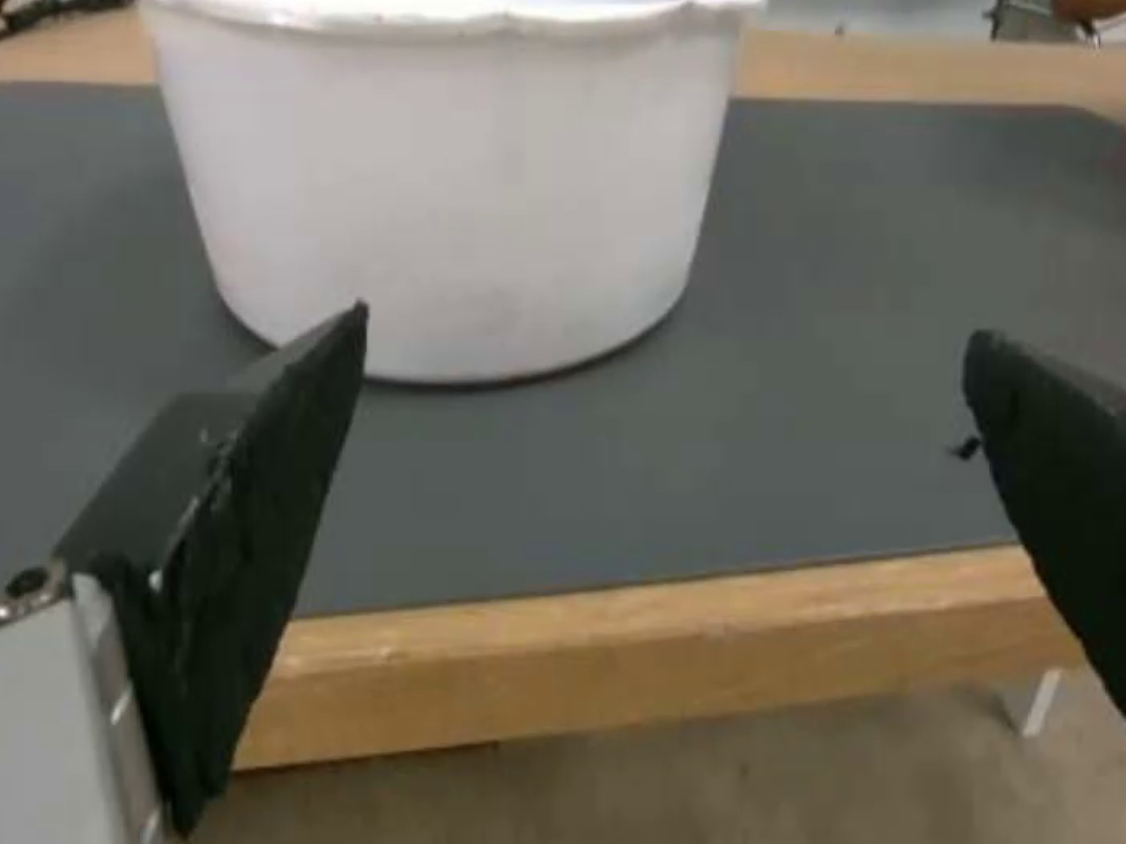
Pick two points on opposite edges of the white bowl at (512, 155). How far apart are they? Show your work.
True size ≈ 17.8 cm
Endpoints: (173, 126), (712, 173)
Apparent size = √((712 - 173)² + (173 - 126)²) = 541 px
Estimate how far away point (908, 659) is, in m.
0.201
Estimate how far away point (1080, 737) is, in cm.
120.9
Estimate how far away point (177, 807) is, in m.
0.081
